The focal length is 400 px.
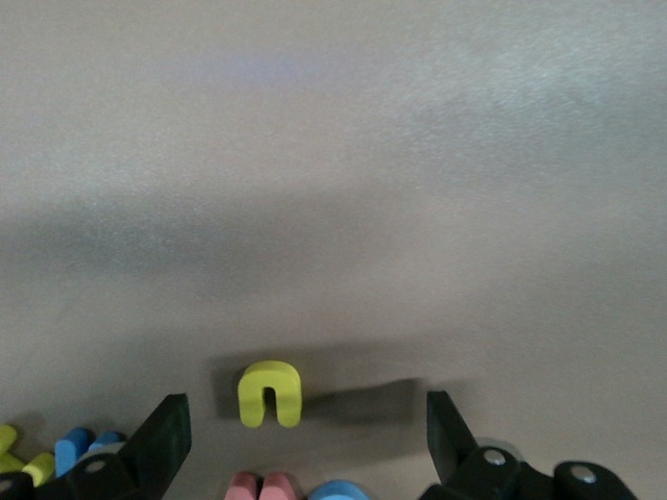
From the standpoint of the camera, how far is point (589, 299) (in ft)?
0.479

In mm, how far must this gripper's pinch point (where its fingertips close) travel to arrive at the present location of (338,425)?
16

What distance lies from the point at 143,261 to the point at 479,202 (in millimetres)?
124

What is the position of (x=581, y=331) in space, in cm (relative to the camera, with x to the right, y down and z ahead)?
(9.1, 3.0, 14.8)

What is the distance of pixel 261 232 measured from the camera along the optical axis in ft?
0.477

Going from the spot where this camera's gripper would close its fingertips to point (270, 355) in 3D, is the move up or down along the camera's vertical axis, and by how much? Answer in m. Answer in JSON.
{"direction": "up", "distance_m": 0.020}

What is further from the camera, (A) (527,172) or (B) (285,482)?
(B) (285,482)

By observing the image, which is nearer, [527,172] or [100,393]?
[527,172]

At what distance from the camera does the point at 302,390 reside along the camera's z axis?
0.157 m

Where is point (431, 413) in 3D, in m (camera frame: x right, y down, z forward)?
(0.033, 0.056, 0.139)

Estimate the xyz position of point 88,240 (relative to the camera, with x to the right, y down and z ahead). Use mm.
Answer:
(-92, -4, 148)

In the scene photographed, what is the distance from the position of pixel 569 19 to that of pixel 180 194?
0.467 ft

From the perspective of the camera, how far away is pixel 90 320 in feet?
0.506

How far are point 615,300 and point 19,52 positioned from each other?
22.7 centimetres

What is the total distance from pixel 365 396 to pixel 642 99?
0.142 m

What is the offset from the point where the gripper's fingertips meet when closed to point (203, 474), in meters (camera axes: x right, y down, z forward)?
(-0.044, 0.033, 0.002)

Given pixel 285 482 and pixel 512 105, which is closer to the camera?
pixel 512 105

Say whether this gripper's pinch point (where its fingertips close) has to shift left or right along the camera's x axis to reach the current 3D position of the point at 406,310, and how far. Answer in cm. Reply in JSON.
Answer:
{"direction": "right", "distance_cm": 3.7}

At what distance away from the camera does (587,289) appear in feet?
0.477

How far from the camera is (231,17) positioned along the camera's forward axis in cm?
13.2

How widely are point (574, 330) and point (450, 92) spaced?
3.85 inches

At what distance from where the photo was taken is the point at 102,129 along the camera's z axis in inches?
5.53

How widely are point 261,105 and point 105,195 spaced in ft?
0.214

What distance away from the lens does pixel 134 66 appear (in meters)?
0.136

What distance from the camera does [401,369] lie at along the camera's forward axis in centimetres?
15.4
